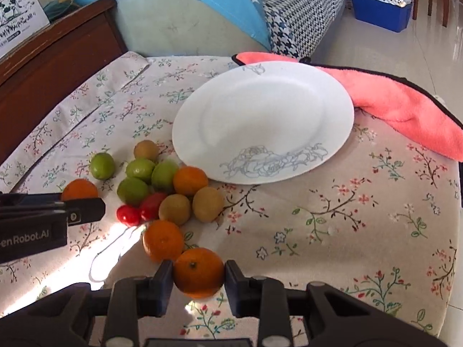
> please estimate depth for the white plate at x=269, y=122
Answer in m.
0.28 m
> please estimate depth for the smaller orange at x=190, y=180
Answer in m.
0.23 m
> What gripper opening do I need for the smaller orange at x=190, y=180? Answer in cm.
3 cm
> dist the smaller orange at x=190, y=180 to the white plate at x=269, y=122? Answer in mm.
119 mm
